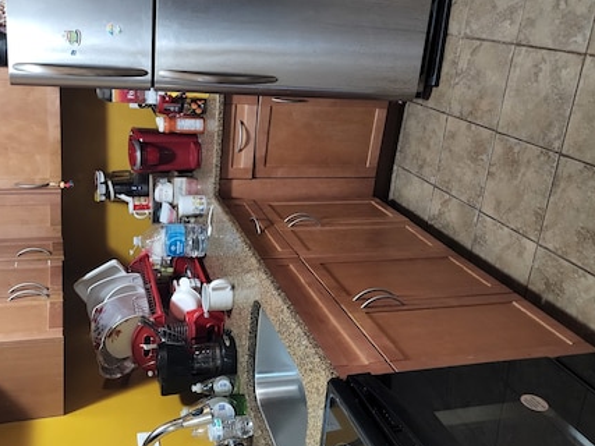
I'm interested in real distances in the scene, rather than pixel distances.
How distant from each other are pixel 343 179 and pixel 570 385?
0.96 metres

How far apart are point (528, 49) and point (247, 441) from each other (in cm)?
109

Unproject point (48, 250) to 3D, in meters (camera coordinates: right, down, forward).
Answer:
(-0.78, 0.09, 1.75)

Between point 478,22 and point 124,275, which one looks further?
point 124,275

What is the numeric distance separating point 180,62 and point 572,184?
0.88 metres

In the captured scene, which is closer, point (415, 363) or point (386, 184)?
point (415, 363)

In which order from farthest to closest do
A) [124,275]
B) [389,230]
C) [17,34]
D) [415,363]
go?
[124,275] → [389,230] → [17,34] → [415,363]

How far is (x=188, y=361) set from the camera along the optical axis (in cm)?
142

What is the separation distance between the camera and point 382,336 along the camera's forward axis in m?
1.06

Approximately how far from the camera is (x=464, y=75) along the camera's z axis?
147 centimetres

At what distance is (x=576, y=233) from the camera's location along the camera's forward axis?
1.17 meters

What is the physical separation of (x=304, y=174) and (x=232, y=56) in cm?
45

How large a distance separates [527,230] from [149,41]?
94 centimetres

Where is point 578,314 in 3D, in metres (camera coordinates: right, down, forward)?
(0.55, 0.18, 1.17)

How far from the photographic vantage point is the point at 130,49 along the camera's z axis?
4.23 feet

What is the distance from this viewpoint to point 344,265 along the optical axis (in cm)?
132

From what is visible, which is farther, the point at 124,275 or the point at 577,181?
the point at 124,275

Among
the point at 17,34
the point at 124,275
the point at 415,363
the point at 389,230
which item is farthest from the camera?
the point at 124,275

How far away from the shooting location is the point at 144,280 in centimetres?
180

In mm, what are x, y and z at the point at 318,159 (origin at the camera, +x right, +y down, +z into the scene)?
(59, -186, 1678)

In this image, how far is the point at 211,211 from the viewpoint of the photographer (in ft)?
5.39

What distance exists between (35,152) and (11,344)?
0.61 metres

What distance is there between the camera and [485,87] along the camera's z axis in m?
1.39
